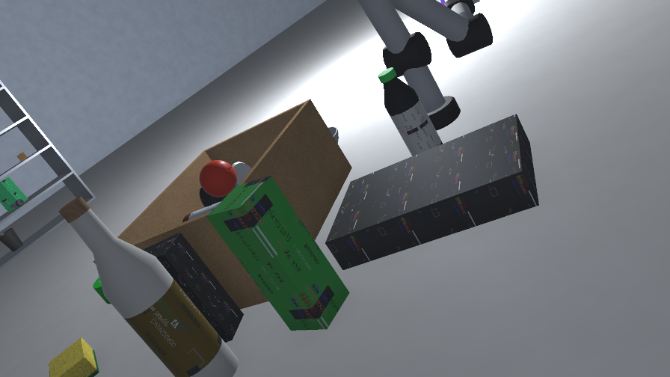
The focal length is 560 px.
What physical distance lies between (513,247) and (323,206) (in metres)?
0.439

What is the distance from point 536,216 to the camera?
0.689 m

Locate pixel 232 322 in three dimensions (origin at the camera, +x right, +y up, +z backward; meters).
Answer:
(-0.155, -0.201, -0.846)

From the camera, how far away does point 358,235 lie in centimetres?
79.2

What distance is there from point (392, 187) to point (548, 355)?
39.2 centimetres

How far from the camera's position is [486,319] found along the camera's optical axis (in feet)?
1.913

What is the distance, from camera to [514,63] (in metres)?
1.190

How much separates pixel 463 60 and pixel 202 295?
91.8cm

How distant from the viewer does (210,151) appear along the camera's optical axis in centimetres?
124.9

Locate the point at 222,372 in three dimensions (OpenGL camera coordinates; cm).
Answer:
(-14.8, -24.1, -73.8)

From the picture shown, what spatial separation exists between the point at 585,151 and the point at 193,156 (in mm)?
1772

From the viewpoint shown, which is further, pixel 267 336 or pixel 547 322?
pixel 267 336

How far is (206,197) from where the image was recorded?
116.3 centimetres

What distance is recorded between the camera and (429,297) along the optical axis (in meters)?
0.666

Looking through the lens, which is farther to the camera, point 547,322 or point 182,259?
point 182,259

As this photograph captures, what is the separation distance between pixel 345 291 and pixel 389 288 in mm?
67

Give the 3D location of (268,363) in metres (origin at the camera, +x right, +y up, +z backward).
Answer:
(-0.086, -0.226, -0.729)

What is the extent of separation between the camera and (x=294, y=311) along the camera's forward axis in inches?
28.87

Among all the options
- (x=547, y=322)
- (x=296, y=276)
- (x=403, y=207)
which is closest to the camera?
(x=547, y=322)

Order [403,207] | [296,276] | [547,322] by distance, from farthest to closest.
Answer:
[403,207]
[296,276]
[547,322]

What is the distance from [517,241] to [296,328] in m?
0.308

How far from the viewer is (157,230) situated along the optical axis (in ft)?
3.498

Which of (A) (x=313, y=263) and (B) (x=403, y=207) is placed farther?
(B) (x=403, y=207)
